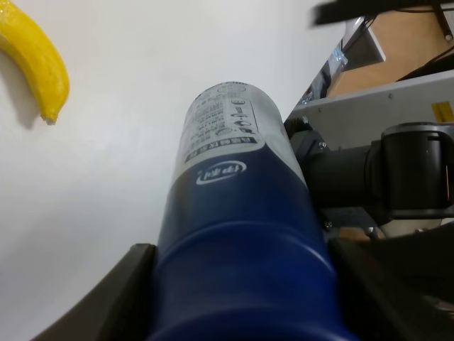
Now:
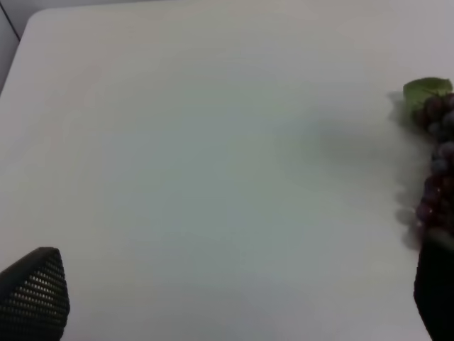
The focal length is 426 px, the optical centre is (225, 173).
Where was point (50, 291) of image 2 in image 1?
on the gripper
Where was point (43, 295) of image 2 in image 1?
on the gripper
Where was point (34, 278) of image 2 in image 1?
on the gripper
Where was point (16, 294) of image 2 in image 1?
on the gripper
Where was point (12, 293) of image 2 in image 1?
on the gripper
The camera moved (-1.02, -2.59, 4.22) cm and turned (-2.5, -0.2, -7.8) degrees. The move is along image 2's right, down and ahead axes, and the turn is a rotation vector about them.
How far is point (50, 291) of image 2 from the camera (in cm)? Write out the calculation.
Same point in image 1: it moves with the camera, so can't triangulate
Depth by eye ≈ 11.0 cm
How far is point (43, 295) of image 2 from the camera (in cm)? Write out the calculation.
Same point in image 1: it moves with the camera, so can't triangulate
Depth by eye ≈ 10.6 cm
